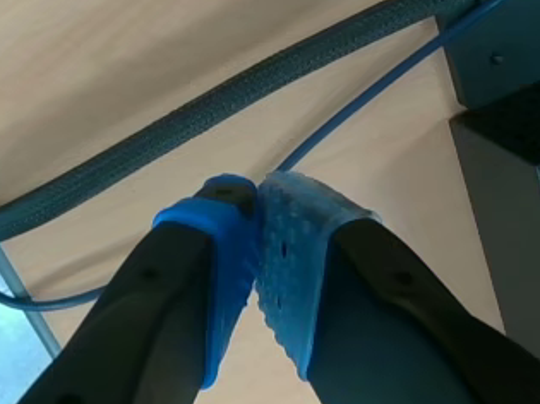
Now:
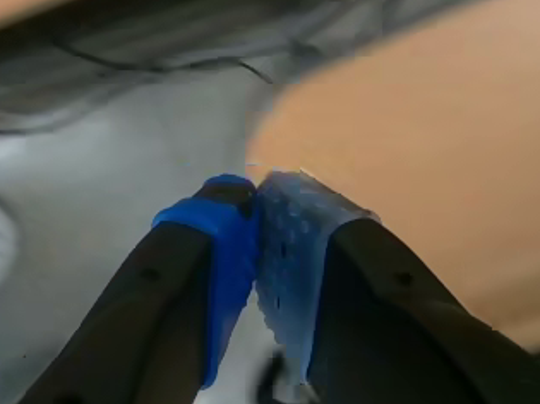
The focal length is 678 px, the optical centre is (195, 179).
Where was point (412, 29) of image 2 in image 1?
out of view
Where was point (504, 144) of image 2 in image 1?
out of view
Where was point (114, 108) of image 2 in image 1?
out of view
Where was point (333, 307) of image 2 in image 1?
on the gripper
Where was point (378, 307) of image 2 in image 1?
on the gripper
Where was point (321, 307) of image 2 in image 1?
on the gripper
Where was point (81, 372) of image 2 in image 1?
on the gripper
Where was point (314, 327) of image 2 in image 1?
on the gripper
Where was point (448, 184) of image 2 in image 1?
out of view
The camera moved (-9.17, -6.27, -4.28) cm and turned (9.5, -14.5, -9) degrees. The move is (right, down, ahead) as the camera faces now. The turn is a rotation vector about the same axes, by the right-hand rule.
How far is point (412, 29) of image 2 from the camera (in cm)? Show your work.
Match in image 1: out of view, so can't triangulate
Estimated depth ≈ 33.8 cm
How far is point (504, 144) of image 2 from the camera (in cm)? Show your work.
Match in image 1: out of view, so can't triangulate
Estimated depth ≈ 34.0 cm
